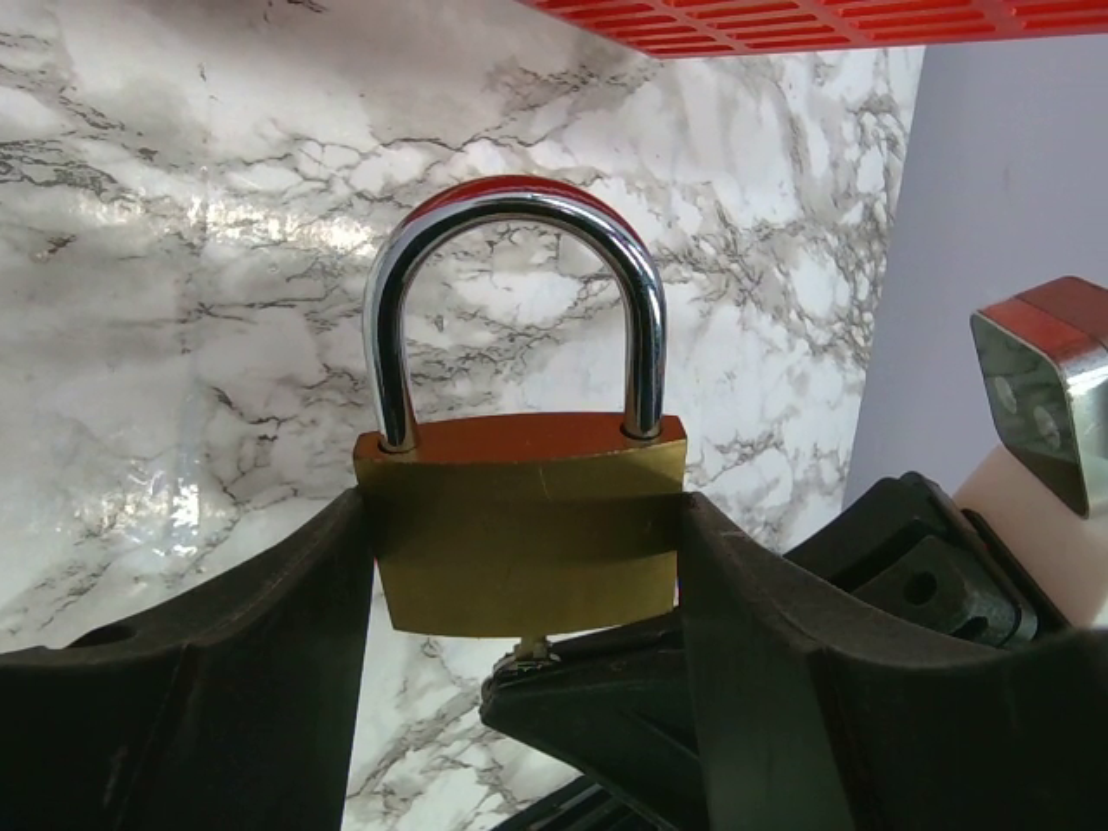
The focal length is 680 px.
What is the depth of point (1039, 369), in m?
0.140
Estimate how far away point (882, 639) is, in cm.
7.1
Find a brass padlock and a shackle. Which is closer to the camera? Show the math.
Brass padlock: pixel (528, 523), depth ≈ 13.7 cm
Shackle: pixel (475, 203), depth ≈ 11.7 cm
Comparison: 11.7 < 13.7
Answer: shackle
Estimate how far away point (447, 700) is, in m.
0.330
